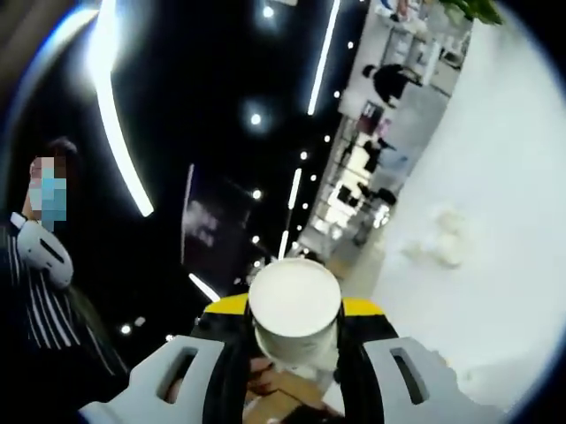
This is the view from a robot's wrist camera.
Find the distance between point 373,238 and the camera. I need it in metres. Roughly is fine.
~4.41m

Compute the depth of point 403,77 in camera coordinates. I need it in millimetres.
~1453mm

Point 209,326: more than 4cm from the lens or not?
yes

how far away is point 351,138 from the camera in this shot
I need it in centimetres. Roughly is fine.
~486cm

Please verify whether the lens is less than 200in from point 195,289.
yes

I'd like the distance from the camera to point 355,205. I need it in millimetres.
~4668mm

